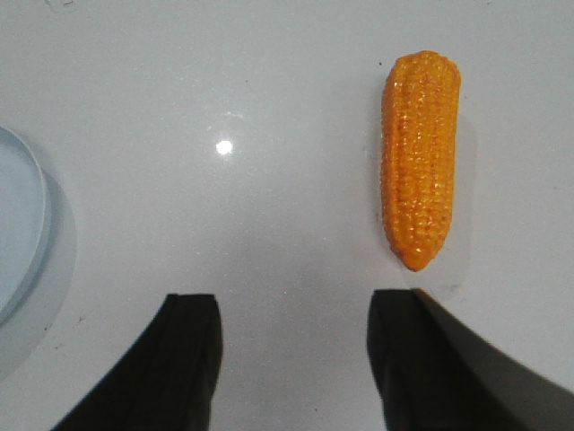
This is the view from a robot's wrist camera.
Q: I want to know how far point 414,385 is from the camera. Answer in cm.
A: About 8.1 centimeters.
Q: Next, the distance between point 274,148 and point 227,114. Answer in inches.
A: About 1.9 inches.
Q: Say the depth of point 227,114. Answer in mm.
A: About 330 millimeters.
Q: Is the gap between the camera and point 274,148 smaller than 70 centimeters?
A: Yes.
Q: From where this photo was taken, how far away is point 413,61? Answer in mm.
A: About 276 millimeters.
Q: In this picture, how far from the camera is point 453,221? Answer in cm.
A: About 27.8 centimeters.
